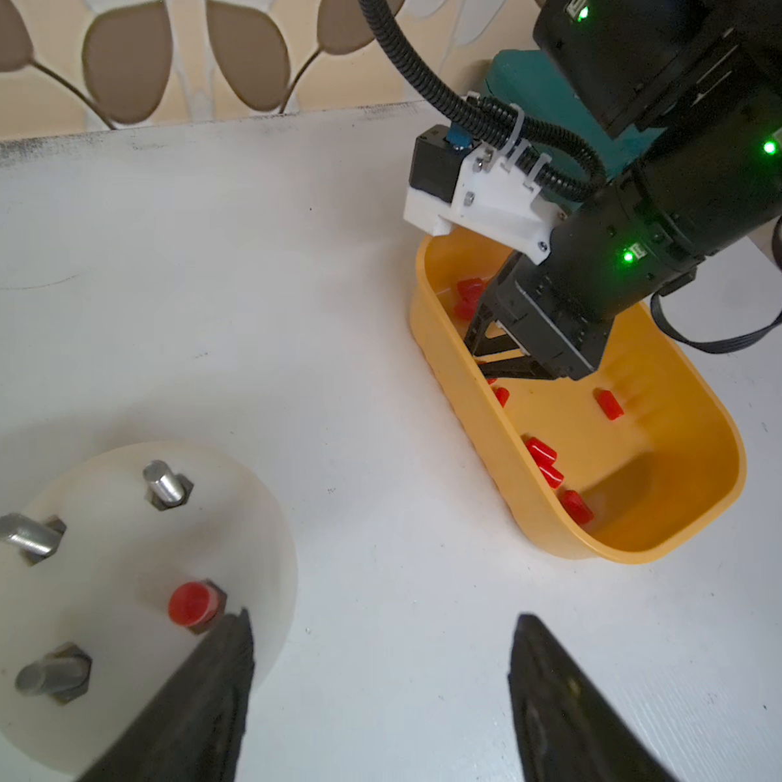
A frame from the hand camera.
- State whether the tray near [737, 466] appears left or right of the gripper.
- right
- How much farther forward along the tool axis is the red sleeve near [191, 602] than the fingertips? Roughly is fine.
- 1 in
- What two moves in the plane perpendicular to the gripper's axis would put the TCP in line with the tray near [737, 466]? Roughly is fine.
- right by 9 in, down by 3 in
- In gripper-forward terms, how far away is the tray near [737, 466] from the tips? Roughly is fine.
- 7 in
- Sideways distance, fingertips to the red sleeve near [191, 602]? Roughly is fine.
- left by 2 in
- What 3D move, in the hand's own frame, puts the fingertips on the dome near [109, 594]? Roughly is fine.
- left by 3 in, down by 1 in, forward by 1 in
